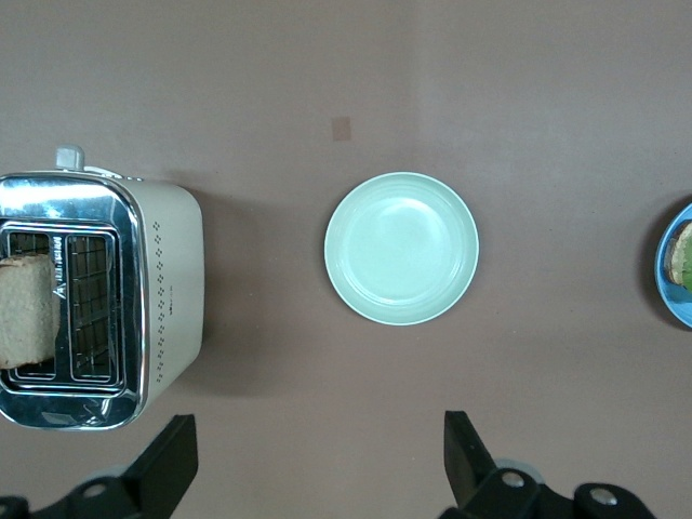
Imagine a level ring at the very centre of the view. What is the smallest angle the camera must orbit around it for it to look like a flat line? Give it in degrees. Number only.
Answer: 83
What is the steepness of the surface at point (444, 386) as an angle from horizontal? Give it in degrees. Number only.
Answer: 0
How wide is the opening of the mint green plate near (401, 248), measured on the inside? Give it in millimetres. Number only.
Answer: 184
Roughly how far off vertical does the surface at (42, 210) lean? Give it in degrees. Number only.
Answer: 88
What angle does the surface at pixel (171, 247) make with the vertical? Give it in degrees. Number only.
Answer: 1
